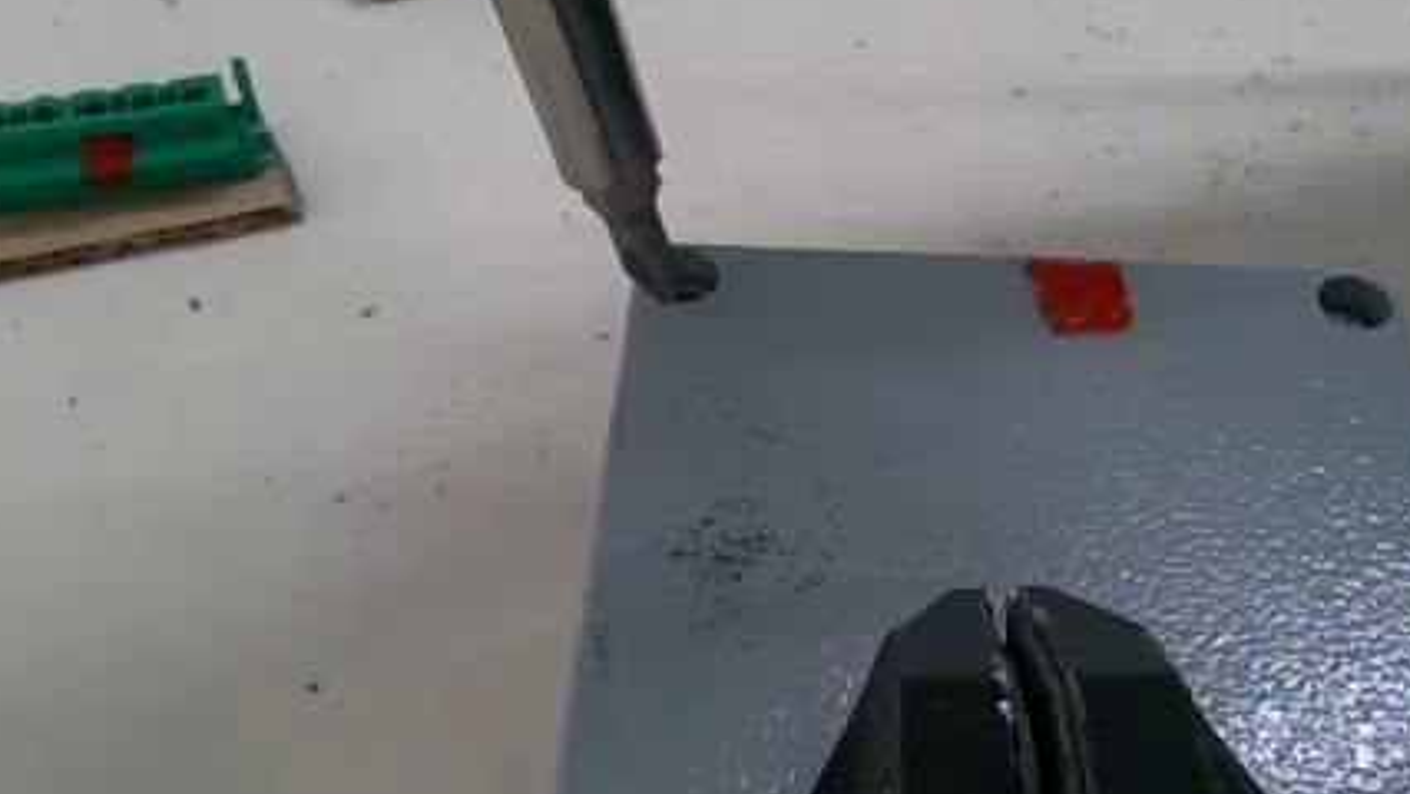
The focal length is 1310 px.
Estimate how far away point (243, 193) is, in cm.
20.1
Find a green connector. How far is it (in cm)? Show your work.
Pixel: (150, 133)
Edges: (79, 94), (96, 195)
Span in the image = √((96 - 79)² + (195 - 94)²) = 102 px
Actual span ≈ 1.5 cm
Distance = focal length · actual span / span in the image = 1310 · 1.5 / 102 = 19.3 cm
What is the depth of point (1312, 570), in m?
0.11
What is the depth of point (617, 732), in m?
0.10
